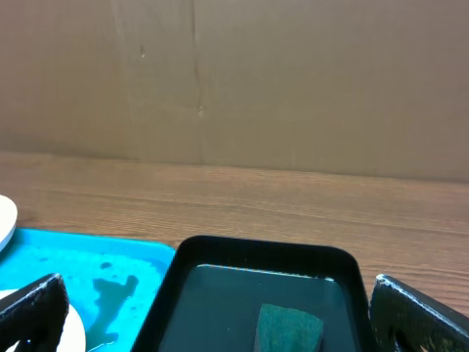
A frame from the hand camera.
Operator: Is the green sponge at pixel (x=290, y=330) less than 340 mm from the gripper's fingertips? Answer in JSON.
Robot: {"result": true}
